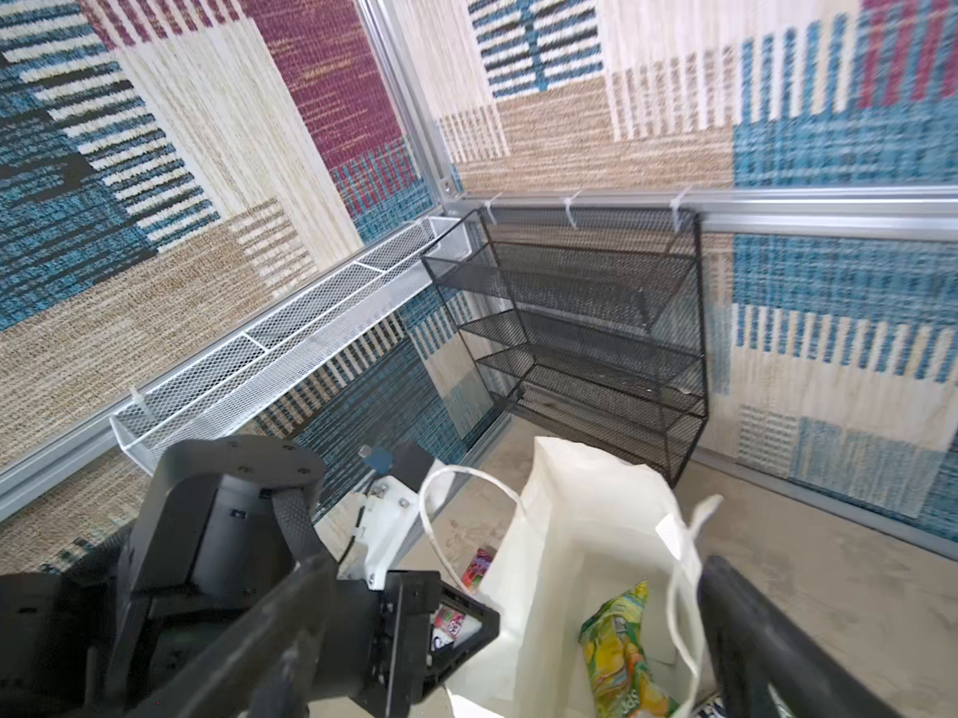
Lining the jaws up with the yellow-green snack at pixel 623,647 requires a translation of 11.5 cm right and 34.7 cm down.
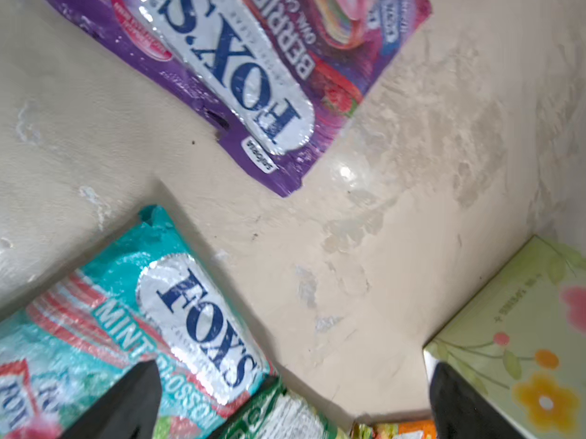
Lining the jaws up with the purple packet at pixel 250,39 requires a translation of 1.7 cm left and 8.5 cm up.
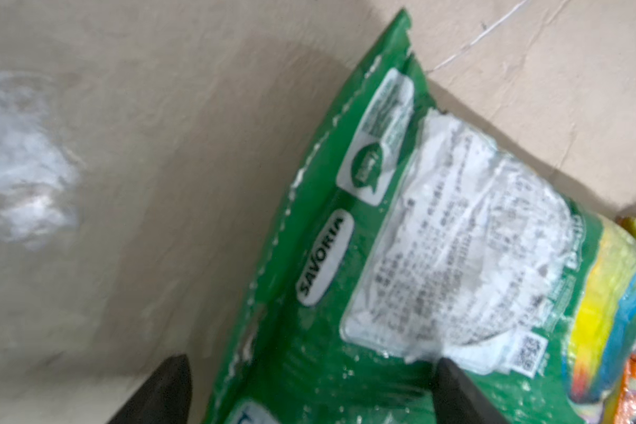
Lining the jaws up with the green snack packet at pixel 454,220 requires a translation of 3.7 cm right and 3.8 cm up.
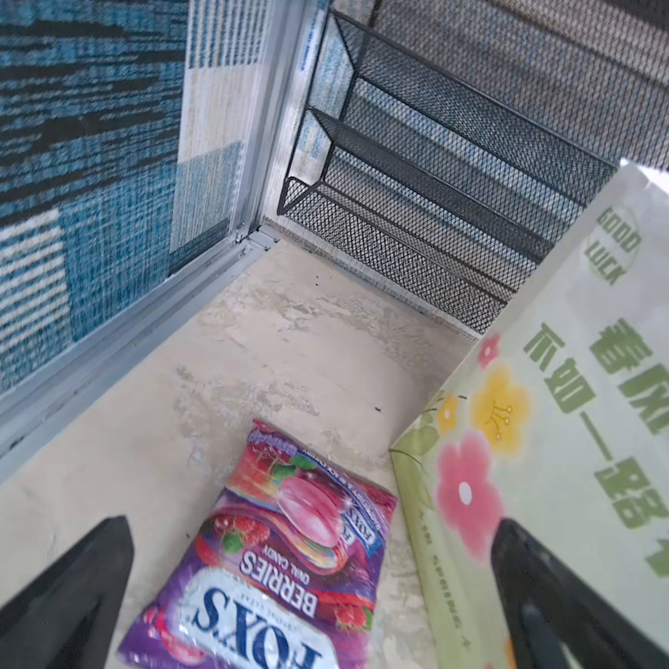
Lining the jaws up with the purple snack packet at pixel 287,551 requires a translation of 1.2 cm left and 14.4 cm down.
